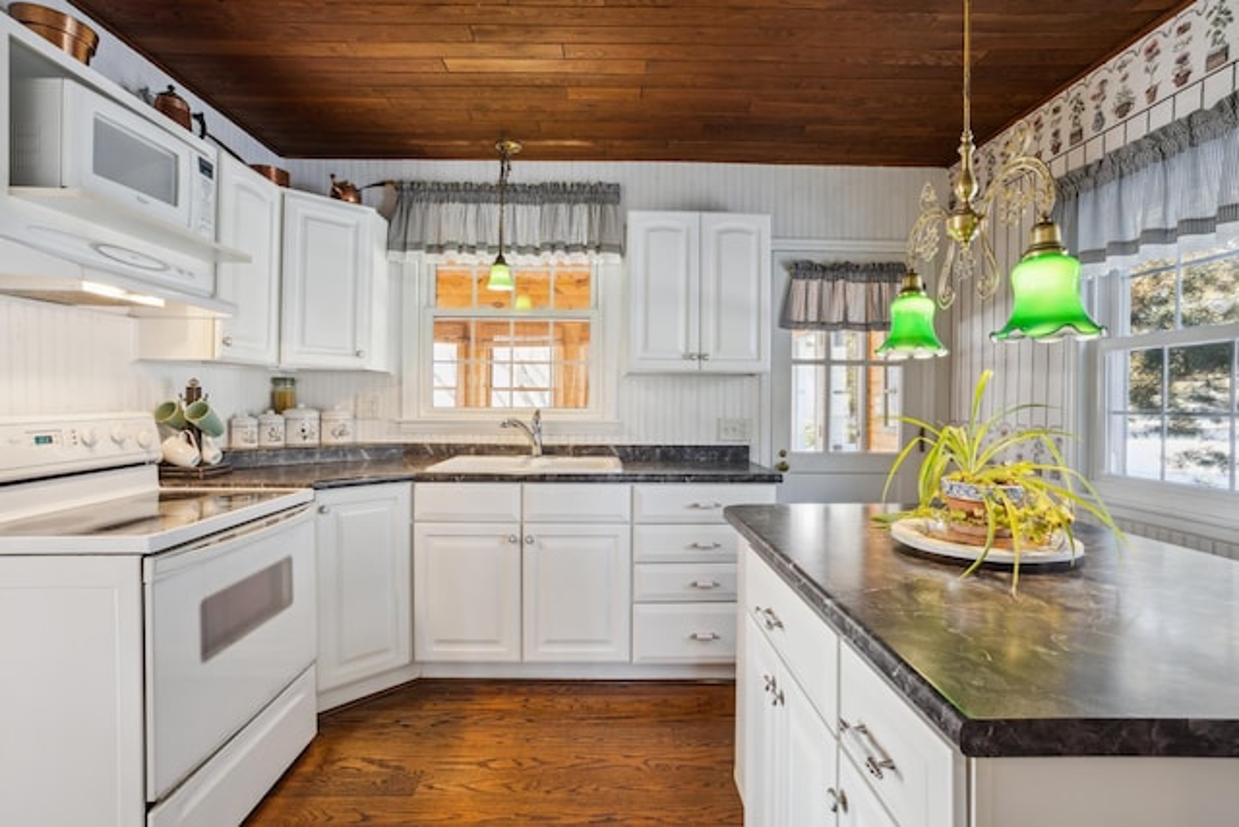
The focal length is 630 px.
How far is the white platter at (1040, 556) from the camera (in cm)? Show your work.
Endpoints: (889, 533), (1085, 556)
Actual size ~ 37.3 cm
Apparent size = sqrt((1085 - 889)**2 + (556 - 533)**2) = 197 px
Depth = focal length * actual size / apparent size = 630 * 37.3 / 197 = 119.3 cm
